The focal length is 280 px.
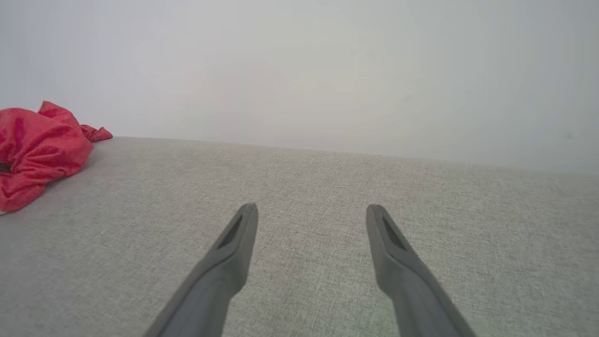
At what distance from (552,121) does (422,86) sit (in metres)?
0.177

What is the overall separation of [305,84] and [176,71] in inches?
10.88

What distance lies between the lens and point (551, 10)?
0.295 metres

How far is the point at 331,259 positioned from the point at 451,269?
69 mm

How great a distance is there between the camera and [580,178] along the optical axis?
0.221 metres

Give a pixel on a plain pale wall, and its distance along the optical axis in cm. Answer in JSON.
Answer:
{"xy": [309, 47], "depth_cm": 42.9}

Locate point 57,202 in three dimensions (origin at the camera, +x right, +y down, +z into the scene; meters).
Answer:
(-0.239, 0.034, 0.274)

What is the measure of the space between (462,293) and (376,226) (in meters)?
0.091

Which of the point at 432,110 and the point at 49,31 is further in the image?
the point at 49,31

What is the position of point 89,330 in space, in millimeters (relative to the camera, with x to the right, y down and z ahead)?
(-116, 90, 153)

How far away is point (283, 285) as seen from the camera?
160 mm

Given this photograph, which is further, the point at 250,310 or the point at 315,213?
the point at 315,213

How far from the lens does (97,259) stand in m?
0.198

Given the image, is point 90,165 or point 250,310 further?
point 90,165

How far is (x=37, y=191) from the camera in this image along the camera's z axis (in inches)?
11.65

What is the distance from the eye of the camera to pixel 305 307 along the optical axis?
0.147 meters

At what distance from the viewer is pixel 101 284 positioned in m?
0.179

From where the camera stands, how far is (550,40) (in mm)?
310
